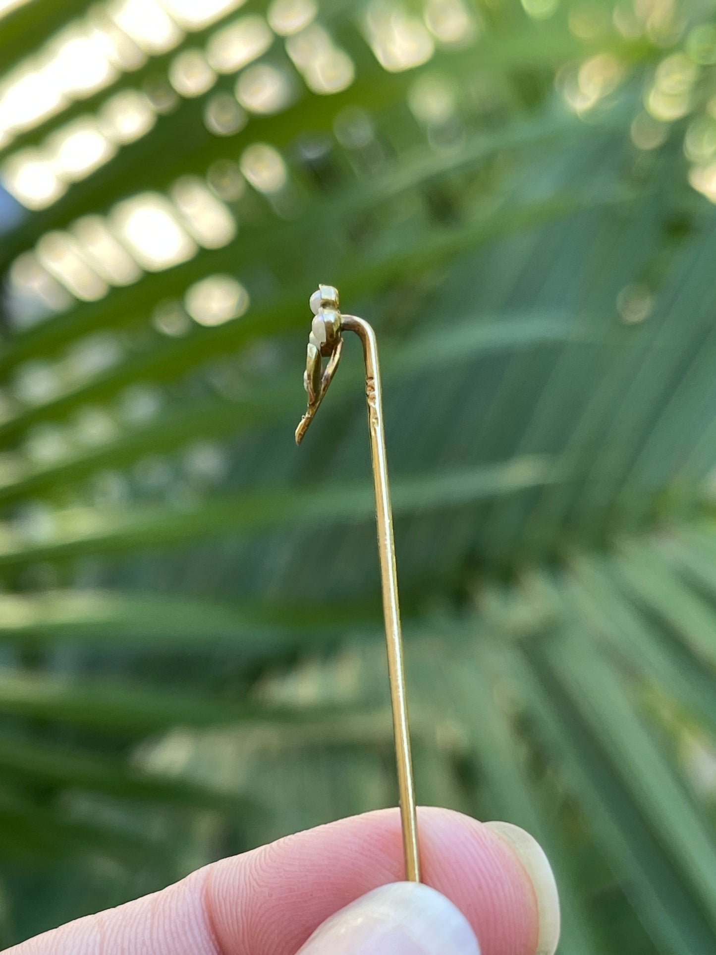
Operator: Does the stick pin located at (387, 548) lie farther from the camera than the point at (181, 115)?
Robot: No
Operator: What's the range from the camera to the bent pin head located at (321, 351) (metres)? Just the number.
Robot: 0.098
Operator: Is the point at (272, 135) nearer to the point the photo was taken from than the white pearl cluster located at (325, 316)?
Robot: No
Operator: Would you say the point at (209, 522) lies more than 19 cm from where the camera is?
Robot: No
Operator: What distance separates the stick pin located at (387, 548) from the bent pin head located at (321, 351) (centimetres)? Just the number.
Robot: 1.6
